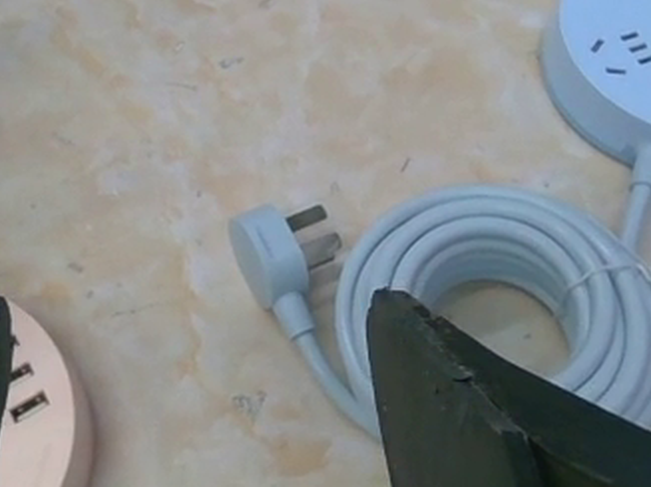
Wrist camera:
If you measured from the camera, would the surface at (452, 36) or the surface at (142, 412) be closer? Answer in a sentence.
In the comparison between the surface at (452, 36) and the surface at (142, 412), the closer to the camera is the surface at (142, 412).
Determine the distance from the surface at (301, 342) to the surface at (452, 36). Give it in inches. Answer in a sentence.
The actual distance between the surface at (301, 342) and the surface at (452, 36) is close to 6.5 inches.
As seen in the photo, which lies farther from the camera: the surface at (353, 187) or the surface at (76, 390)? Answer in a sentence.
Between the surface at (353, 187) and the surface at (76, 390), the object deeper in the scene is the surface at (353, 187).
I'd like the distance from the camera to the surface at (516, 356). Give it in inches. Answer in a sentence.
The distance from the camera to the surface at (516, 356) is 12.9 inches.
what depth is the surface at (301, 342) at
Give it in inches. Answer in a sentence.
The camera depth at the surface at (301, 342) is 12.2 inches.
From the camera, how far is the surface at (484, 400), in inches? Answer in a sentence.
The surface at (484, 400) is at a depth of 3.9 inches.
